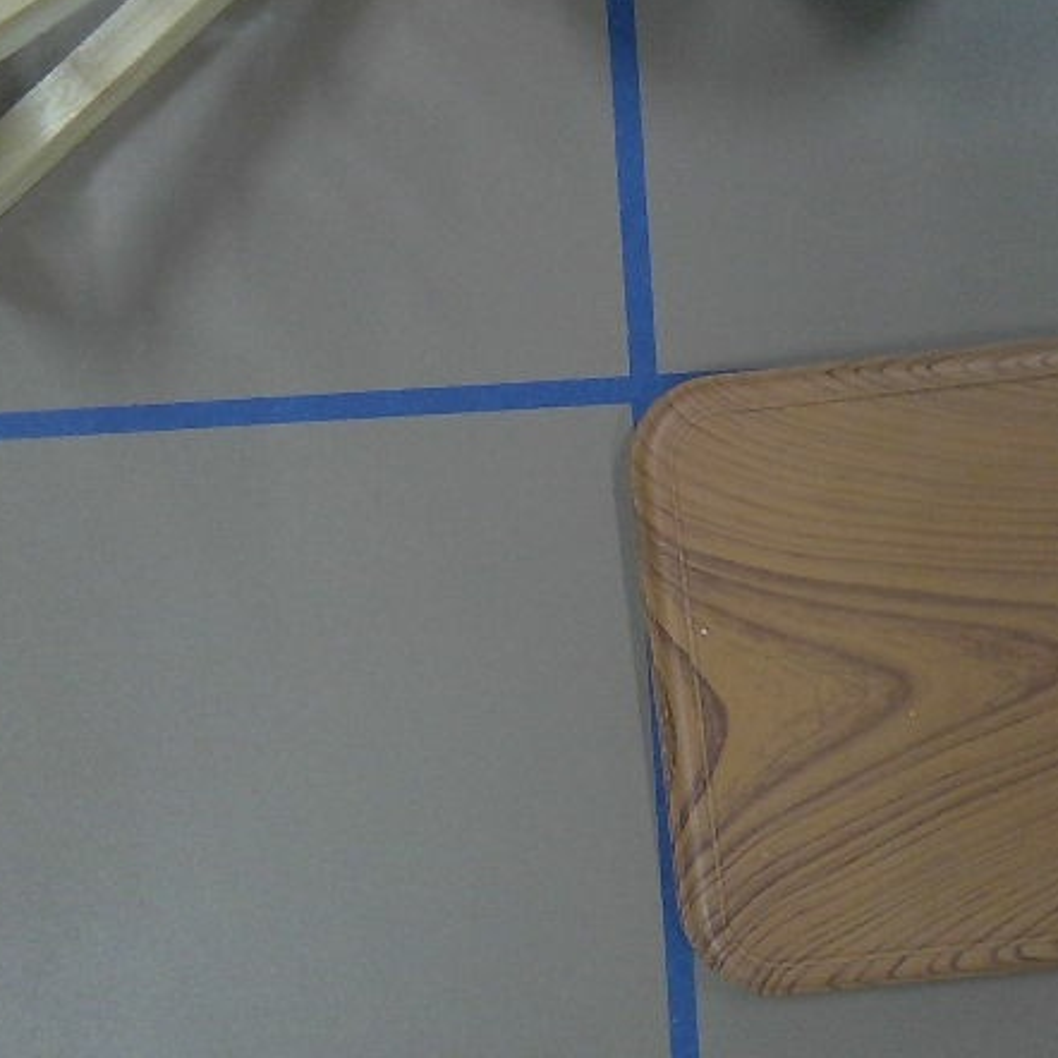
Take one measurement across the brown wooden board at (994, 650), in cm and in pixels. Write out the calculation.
Actual size ≈ 21.3 cm
Endpoints: (963, 353), (1029, 967)
Size in the image = √((1029 - 963)² + (967 - 353)²) = 618 px
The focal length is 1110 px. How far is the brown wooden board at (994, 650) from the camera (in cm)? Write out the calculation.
Depth = focal length · actual size / size in the image = 1110 · 21.3 / 618 = 38.3 cm
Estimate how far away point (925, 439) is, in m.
0.388
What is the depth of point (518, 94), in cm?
41.0
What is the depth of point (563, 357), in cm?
40.6
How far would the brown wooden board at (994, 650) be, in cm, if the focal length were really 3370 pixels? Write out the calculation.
Depth = focal length · actual size / size in the image = 3370 · 21.3 / 618 = 116.2 cm
